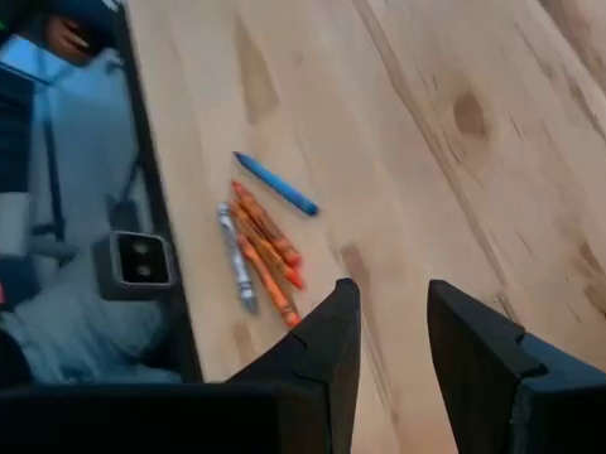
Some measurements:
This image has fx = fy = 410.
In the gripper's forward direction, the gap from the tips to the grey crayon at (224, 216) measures 19.8 cm.
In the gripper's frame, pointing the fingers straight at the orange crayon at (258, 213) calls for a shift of 8.6 cm left and 4.1 cm down.
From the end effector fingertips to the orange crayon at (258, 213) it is 21.1 cm.
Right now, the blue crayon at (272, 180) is 21.0 cm from the gripper tips.
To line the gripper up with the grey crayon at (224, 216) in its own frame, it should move 11.4 cm left and 4.6 cm down.
